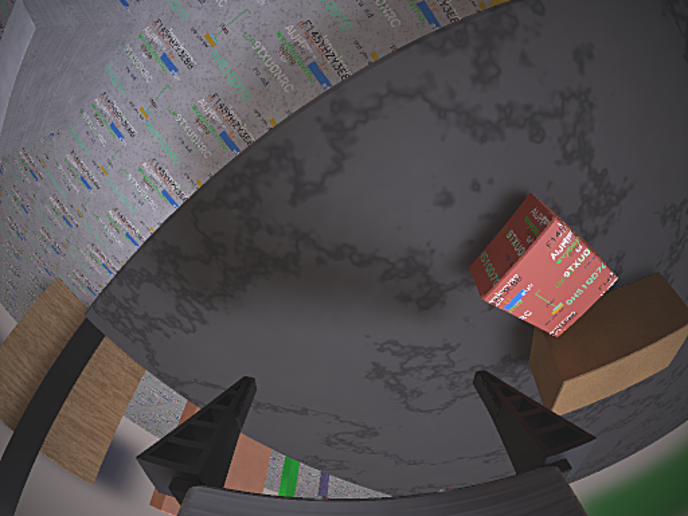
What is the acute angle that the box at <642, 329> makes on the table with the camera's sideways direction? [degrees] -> 21°.
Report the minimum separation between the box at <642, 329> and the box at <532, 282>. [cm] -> 0.6 centimeters.
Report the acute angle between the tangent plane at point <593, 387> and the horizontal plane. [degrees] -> 0°.
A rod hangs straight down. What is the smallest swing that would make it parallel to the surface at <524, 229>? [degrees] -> 0°.
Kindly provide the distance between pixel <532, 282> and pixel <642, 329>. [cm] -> 10.3 centimeters.
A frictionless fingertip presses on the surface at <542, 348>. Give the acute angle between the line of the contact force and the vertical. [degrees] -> 89°.
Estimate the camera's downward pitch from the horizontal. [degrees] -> 54°.
